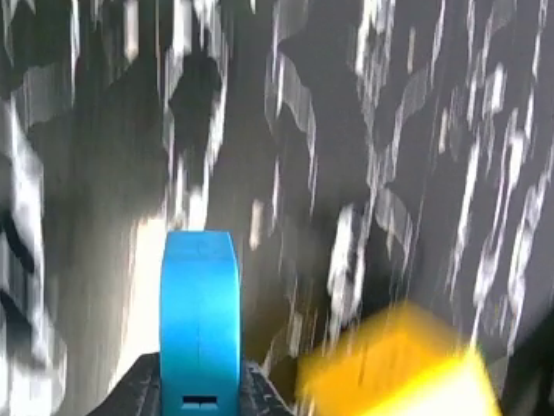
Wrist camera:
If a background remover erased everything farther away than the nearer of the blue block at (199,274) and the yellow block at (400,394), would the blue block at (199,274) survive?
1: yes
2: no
1
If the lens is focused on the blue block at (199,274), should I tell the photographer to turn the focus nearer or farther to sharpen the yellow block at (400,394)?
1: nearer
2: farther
2
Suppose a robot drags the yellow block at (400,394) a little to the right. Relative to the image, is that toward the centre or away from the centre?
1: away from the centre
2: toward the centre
1
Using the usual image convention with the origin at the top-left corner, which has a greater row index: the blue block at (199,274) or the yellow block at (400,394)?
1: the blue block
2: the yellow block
2
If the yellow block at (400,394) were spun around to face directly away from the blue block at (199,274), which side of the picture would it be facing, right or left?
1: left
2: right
2
